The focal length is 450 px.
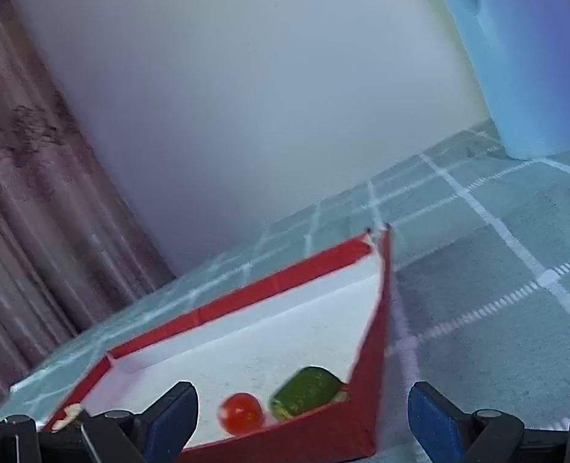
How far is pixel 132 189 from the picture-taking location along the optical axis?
1477 mm

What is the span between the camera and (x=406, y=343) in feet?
0.808

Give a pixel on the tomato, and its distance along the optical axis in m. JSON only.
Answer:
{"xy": [239, 414], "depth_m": 0.236}

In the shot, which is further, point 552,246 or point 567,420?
point 552,246

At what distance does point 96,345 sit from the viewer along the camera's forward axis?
26.27 inches

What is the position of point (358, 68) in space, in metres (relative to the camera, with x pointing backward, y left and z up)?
(-1.075, -0.178, 0.410)

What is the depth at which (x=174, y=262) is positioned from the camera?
153.4 centimetres

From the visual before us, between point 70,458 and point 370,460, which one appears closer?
point 70,458

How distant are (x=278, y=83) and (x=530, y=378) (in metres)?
1.103

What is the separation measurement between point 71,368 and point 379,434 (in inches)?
23.13

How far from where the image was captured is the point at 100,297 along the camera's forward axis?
127.9 centimetres

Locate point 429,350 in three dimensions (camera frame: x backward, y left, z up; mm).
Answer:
(-228, -77, -62)

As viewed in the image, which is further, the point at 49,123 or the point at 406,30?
the point at 49,123

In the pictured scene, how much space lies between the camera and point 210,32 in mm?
1166

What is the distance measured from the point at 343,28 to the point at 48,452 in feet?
3.708

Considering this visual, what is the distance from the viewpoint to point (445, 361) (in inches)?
8.35

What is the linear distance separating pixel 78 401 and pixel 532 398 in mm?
397

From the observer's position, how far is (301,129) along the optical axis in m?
1.192
